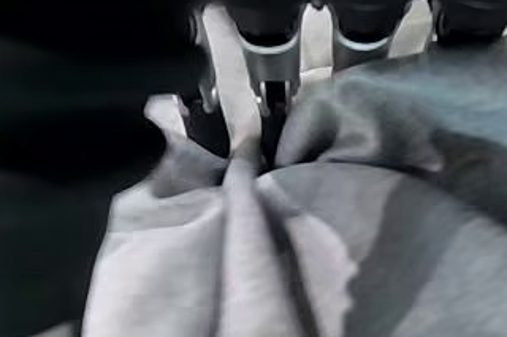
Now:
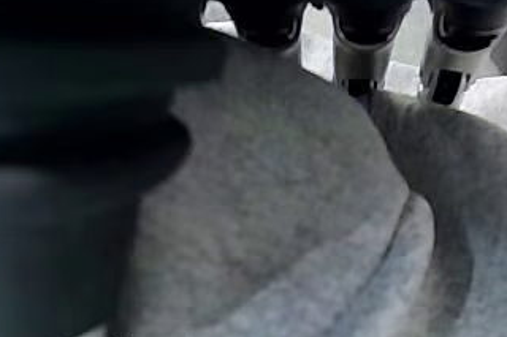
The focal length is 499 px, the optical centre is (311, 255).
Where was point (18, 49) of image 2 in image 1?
on the gripper
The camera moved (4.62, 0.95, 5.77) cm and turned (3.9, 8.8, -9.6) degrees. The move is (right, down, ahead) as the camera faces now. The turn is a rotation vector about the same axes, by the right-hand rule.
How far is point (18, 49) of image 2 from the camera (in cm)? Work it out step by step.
In image 1: it moves with the camera, so can't triangulate
Depth by eye ≈ 4.4 cm
